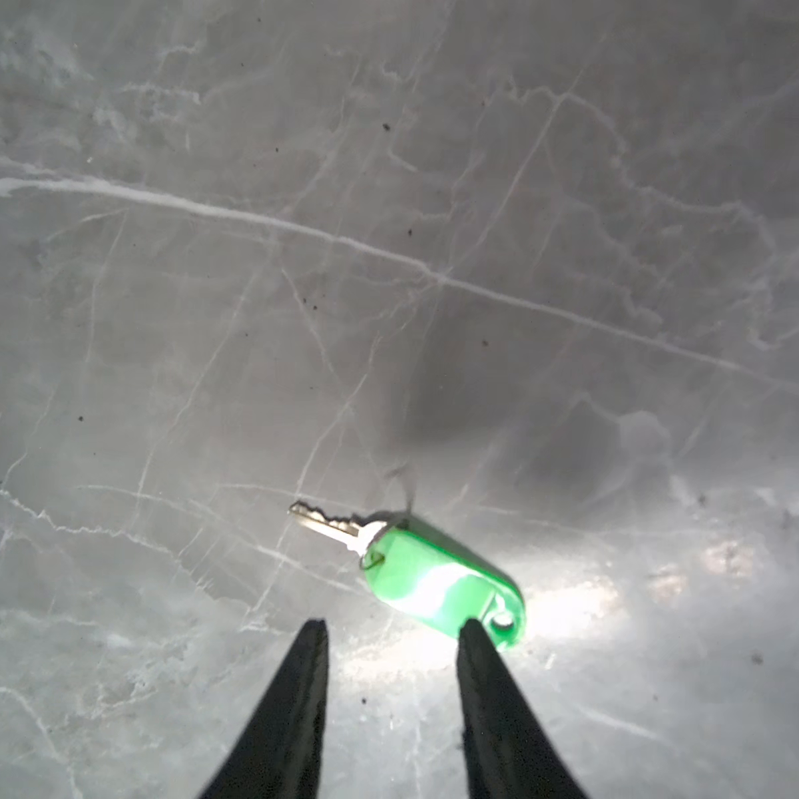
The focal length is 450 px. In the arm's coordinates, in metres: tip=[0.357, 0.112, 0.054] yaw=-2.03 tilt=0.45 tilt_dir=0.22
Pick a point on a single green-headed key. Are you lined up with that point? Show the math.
Single green-headed key: at (440, 580)
Where the gripper would land: (421, 557)
Offset right in the picture ~ 0.004 m
Offset up in the picture ~ -0.007 m
Picture right, in the arm's axes = (cos(yaw), sin(yaw)) = (cos(-2.03), sin(-2.03)) = (-0.443, -0.896)
Picture up, in the arm's axes = (-sin(yaw), cos(yaw)) = (0.896, -0.443)
Move = offset right * picture right + offset up * picture up = 0.004 * (-0.443, -0.896) + (-0.007) * (0.896, -0.443) = (-0.008, 0.000) m
Target = tip + move = (0.357, 0.112) + (-0.008, 0.000) = (0.349, 0.112) m
Distance to move = sqrt((-0.008)**2 + 0.000**2) = 0.008 m
Lined up (within 0.02 m)? 0.008 < 0.02, so yes
